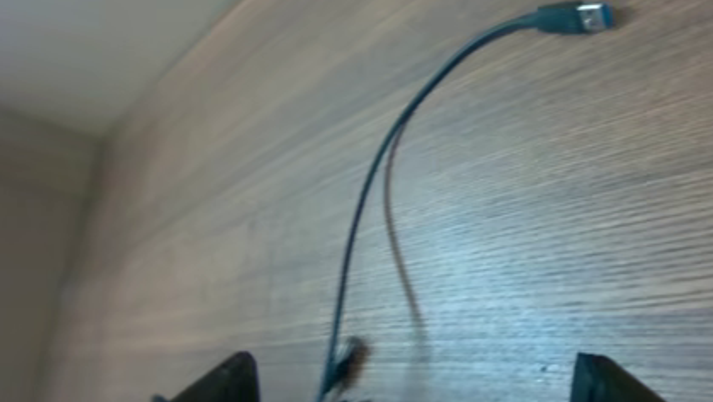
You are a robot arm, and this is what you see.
1. Compute the depth of the point at (101, 4) in camera coordinates. In inches, please. Answer in a sentence.
From the look of it, the point at (101, 4) is 26.7 inches from the camera.
2. The point at (570, 154) is it farther from camera than the point at (473, 29)? (yes/no)
no
3. Find the distance between the point at (570, 154) and the point at (77, 278). In inches, please. Answer in a sentence.
Taking depth into account, the point at (570, 154) and the point at (77, 278) are 32.4 inches apart.
4. Between the point at (363, 62) and the point at (101, 4), what's the distance? In inches, please. Reply in plain English.
Straight-line distance, the point at (363, 62) to the point at (101, 4): 17.0 inches.
